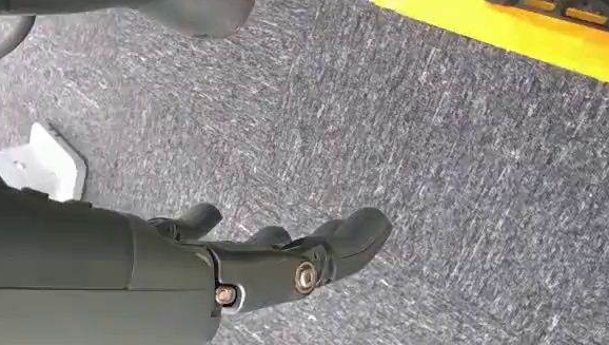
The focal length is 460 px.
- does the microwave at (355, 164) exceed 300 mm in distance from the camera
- I can't answer that: there isn't a microwave in the photo.
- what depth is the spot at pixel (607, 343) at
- 558 mm
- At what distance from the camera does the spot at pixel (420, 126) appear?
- 656 mm
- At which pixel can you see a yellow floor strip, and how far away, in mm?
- (557, 37), 541 mm
